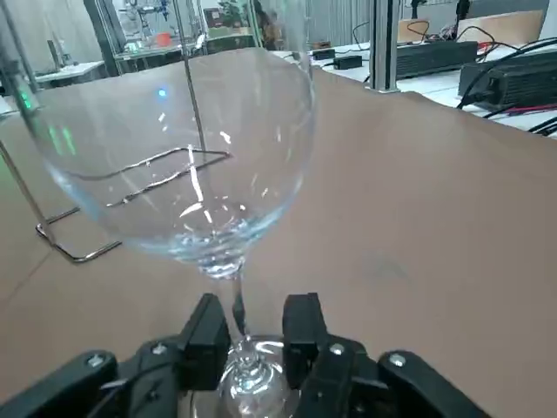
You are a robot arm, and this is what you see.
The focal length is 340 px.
Question: Give me the depth of the surface at (346, 138). Reply in plain English.
Answer: Its depth is about 0.490 meters.

Question: Which is further into the scene, the surface at (485, 347) or the surface at (3, 165)? Reply in plain English.
Answer: The surface at (3, 165), I'd say.

Question: Tell me how far it is between the surface at (485, 347) and the surface at (338, 172). Reply in plain English.
Answer: Around 0.246 meters, point to point.

Question: Need depth of the surface at (247, 374) from the camera. Reply in plain English.
Answer: Looks like 0.157 meters.

Question: Compute the depth of the surface at (500, 154) in camera coordinates. Reply in plain English.
Answer: Roughly 0.380 meters from the viewpoint.

